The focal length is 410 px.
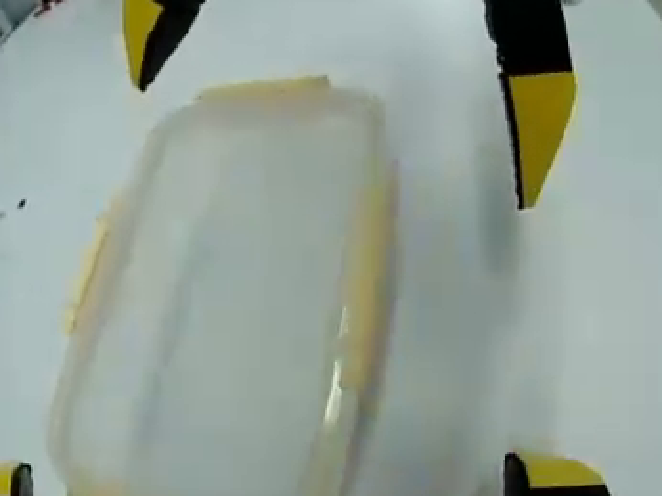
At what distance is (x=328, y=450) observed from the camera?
0.162 m

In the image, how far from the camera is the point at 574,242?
0.185 meters

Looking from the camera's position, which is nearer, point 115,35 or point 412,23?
point 412,23

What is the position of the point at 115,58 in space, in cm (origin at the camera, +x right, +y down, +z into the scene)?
(-23.1, -21.9, 37.4)

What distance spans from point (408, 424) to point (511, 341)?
2.35 inches

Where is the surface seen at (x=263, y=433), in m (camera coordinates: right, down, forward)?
(-0.029, 0.085, 0.171)

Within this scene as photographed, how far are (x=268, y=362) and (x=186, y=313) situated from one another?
5.6cm

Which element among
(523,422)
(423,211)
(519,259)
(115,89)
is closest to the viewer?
(523,422)

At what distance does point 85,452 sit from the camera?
177 millimetres

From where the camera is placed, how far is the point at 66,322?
0.221 metres

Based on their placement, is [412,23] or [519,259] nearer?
[519,259]

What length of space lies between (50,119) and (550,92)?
17.86 inches

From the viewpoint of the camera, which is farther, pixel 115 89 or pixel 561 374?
pixel 115 89

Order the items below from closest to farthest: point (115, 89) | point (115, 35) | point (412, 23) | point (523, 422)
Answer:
point (523, 422) < point (412, 23) < point (115, 89) < point (115, 35)

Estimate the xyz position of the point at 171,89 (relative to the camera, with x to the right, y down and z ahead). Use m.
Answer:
(-0.132, -0.139, 0.311)

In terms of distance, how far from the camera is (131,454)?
0.570 ft

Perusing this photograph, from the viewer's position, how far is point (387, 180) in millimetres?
222

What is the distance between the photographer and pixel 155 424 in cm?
18.0

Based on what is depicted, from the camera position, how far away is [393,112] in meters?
0.245

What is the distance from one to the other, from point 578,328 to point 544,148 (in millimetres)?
100

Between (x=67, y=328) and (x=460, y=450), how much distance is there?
0.238 m

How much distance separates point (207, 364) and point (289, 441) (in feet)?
0.190

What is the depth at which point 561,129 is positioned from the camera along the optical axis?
0.107m
